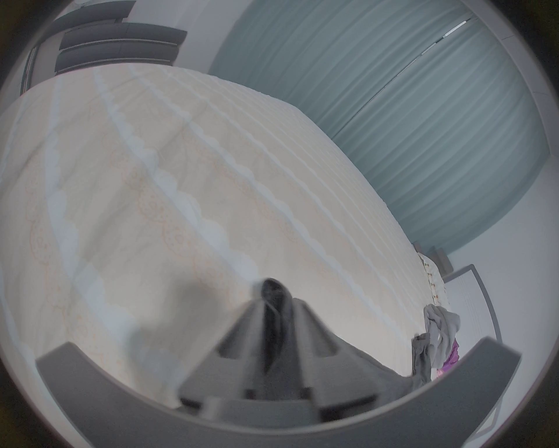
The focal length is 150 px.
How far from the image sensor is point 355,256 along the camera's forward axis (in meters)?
0.206

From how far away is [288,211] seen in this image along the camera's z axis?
162mm

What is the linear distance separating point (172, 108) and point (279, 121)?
0.294 meters

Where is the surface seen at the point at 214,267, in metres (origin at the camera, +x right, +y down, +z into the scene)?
(-0.040, 0.027, 0.087)

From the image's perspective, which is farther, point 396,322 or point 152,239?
point 396,322

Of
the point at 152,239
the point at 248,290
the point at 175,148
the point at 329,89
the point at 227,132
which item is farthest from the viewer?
the point at 329,89

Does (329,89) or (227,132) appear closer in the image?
(227,132)

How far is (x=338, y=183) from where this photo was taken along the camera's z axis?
0.349m

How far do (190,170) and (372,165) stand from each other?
54.44 inches

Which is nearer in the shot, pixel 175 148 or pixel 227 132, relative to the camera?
pixel 175 148

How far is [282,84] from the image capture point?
105.4 centimetres

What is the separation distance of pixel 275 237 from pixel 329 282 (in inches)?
2.86

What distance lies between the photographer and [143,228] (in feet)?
0.229

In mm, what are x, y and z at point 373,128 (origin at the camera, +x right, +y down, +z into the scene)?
(749, -750, 951)

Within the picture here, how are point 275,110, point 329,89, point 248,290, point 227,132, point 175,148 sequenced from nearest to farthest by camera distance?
point 248,290, point 175,148, point 227,132, point 275,110, point 329,89

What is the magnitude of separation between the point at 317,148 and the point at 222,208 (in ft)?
1.420

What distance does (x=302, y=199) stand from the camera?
19.5cm

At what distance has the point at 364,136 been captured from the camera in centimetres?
101.4

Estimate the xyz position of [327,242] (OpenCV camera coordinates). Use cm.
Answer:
(5.9, 2.2, 17.7)

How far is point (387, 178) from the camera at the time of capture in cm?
108.5

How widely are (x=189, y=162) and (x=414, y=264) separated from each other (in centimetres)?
94.1

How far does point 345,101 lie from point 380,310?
54.53 inches

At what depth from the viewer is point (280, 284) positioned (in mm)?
103
